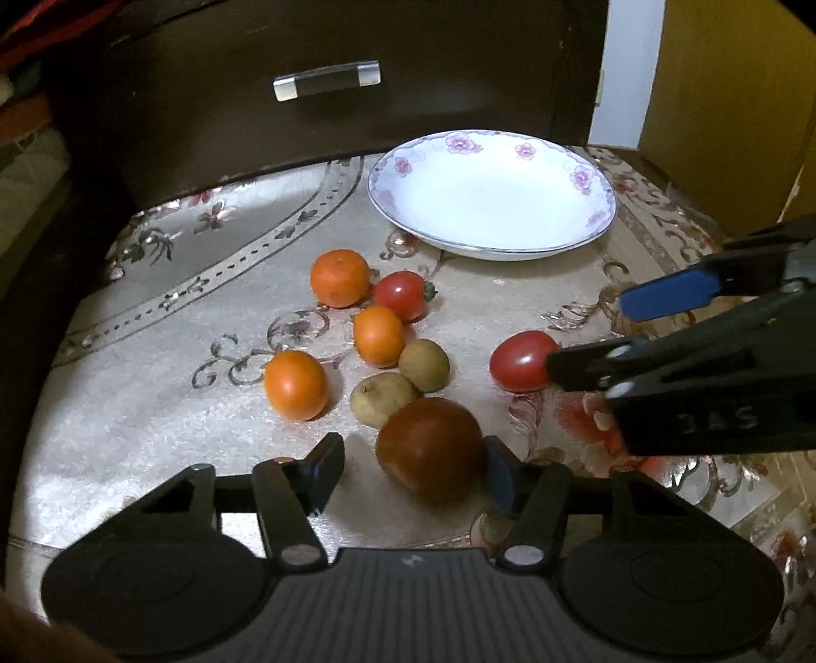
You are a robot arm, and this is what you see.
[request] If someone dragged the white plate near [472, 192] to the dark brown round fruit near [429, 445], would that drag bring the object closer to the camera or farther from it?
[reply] closer
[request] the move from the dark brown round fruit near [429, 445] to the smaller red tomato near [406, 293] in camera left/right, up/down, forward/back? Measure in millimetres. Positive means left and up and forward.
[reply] [9, 66, 67]
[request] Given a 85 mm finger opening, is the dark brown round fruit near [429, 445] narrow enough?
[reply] Yes.
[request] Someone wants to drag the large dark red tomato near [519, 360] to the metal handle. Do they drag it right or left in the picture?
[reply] left
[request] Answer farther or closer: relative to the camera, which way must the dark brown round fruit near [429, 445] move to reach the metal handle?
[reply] farther
